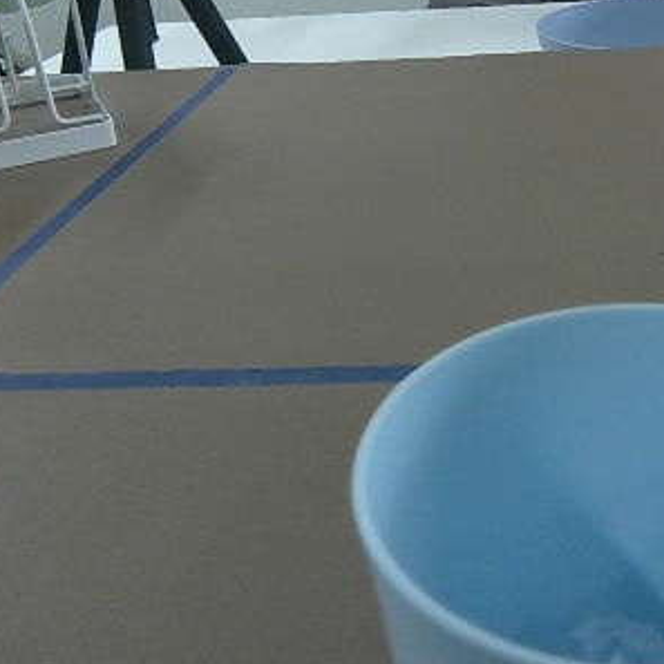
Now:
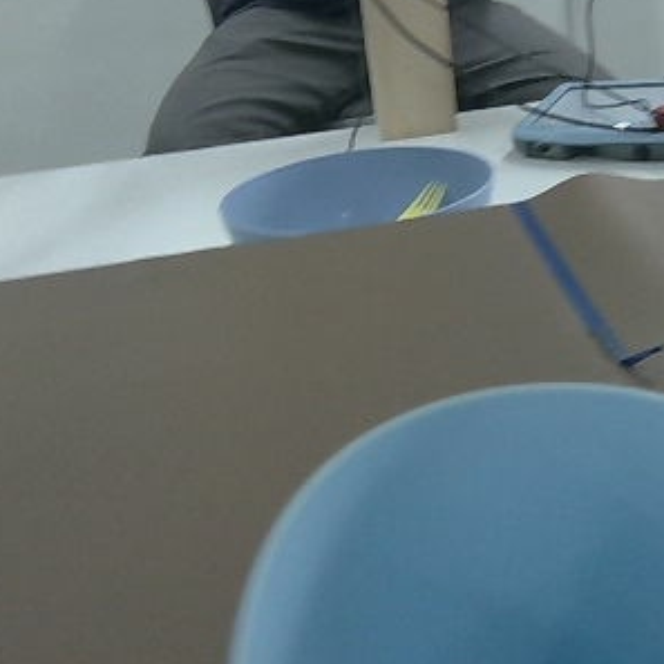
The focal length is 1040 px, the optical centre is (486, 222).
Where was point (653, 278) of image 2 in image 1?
out of view
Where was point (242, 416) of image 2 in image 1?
[602, 165]
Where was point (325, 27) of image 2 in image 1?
out of view
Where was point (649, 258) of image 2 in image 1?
out of view
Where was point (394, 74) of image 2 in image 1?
out of view
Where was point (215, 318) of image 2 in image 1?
[558, 99]
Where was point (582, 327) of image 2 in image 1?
out of view
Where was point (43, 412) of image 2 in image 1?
[421, 148]
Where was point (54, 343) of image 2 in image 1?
[415, 105]
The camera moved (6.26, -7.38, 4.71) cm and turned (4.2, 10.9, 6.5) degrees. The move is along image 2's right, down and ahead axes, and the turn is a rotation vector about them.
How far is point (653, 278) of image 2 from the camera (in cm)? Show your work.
In image 1: out of view, so can't triangulate
Depth ≈ 52.6 cm
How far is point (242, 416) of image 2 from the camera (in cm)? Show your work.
In image 1: (602, 165)
Lens distortion: small
Without the rotation = (602, 165) rotated by (-4.2, -10.9, -6.5) degrees = (401, 240)
Parallax in y = 240 - 416 = -176 px
Pixels from centre = 240 - 222 = 18 px
Depth = (focal length · move down - pixels from centre · move ahead) / parallax = (1040 · (-7.38) - 18 · 4.71) / (-176) = (-7675.2 - 84.78) / (-176) = -7759.98 / (-176) = 44.1 cm
